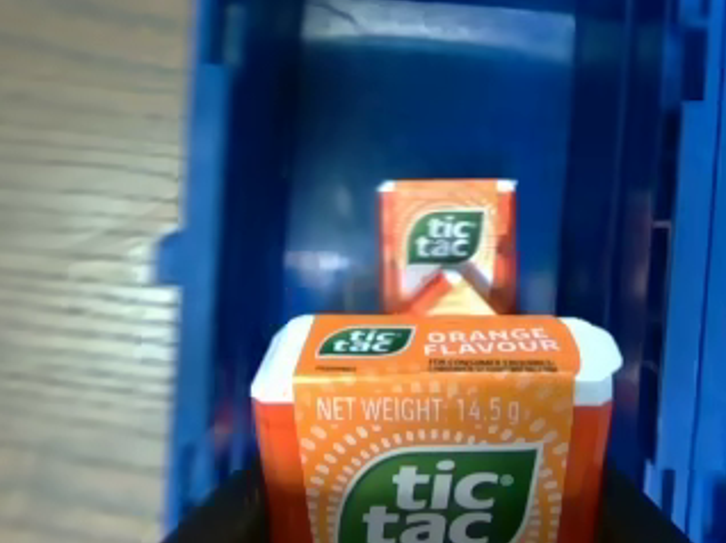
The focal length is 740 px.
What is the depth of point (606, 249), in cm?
17.7
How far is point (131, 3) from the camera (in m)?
0.22
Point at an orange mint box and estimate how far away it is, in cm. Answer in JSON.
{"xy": [430, 416], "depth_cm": 7.7}
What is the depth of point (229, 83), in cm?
13.7
